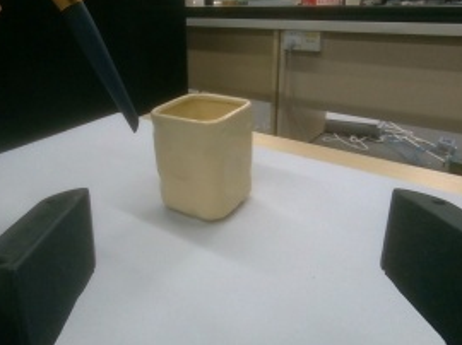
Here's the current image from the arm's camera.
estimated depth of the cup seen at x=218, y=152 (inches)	13.2
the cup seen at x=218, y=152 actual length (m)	0.133
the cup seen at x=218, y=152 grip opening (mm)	94
